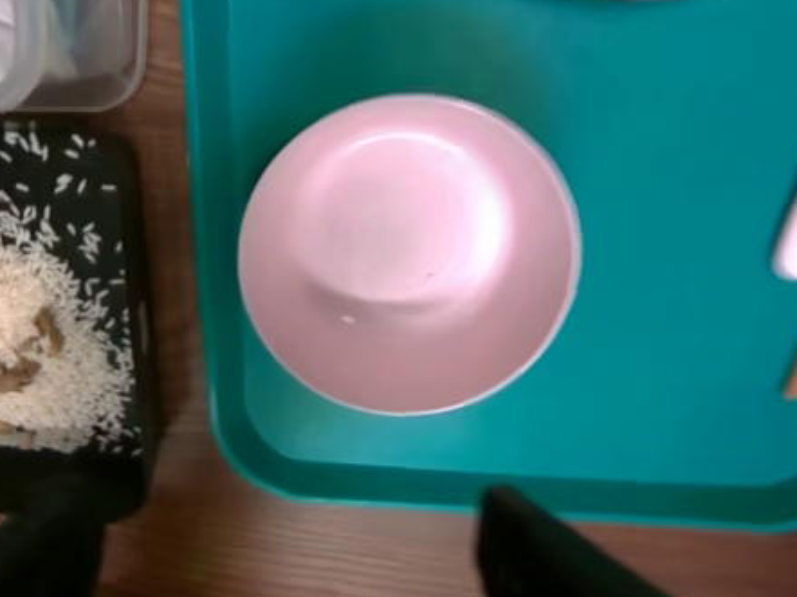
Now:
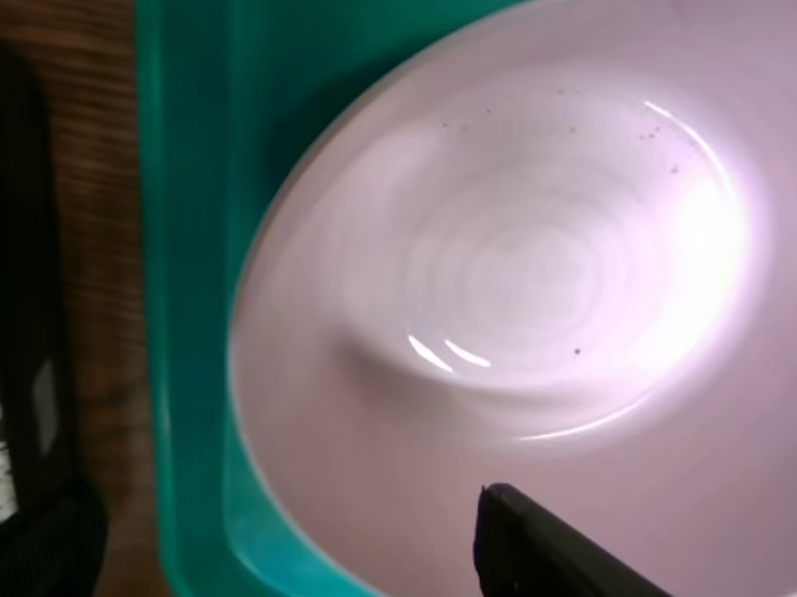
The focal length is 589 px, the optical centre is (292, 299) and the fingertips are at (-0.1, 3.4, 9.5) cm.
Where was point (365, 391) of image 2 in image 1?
[322, 307]
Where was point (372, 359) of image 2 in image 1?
[317, 286]
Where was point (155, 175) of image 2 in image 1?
[198, 194]
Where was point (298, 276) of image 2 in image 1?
[275, 240]
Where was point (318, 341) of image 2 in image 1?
[291, 279]
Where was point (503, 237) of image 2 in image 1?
[378, 214]
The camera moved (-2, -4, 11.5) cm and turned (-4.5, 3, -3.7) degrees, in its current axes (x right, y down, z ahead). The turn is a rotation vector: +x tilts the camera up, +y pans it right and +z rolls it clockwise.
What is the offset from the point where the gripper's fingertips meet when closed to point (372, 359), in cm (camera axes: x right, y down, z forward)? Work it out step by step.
Match in image 1: (317, 286)
Lens distortion: small
With the camera's turn undone = (317, 286) rotated by (4.5, -3, 3.7) degrees = (288, 240)
Shift in y = 240 - 359 = -119 px
Pixels from centre = 240 - 299 = -59 px
Depth = (focal length * move down - pixels from centre * move ahead) / shift = (589 * (-4) - (-59) * 11.5) / (-119) = (-2356 - (-678.5)) / (-119) = -1677.5 / (-119) = 14.1 cm
Right of the camera = (x - centre x) * depth / focal length = (372 - 292) * 14.1 / 589 = 1.9 cm
Down from the camera = (y - centre y) * depth / focal length = (359 - 299) * 14.1 / 589 = 1.4 cm
Offset = (right, down, depth) - fingertips = (1.9, 1.4, 14.1) - (-0.1, 3.4, 9.5) = (2.0, -2.0, 4.6) cm
Would the fingertips close on that exact spot? no
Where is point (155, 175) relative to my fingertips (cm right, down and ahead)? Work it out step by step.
Match in image 1: (198, 194)
Lens distortion: small, but the point shifts too little to triangulate reliably
Depth by eye ~ 12.2 cm
Right of the camera = (x - centre x) * depth / focal length = (155 - 292) * 12.2 / 589 = -2.8 cm
Down from the camera = (y - centre y) * depth / focal length = (175 - 299) * 12.2 / 589 = -2.6 cm
Offset = (right, down, depth) - fingertips = (-2.8, -2.6, 12.2) - (-0.1, 3.4, 9.5) = (-2.7, -6.0, 2.7) cm
Would the fingertips close on that exact spot? no
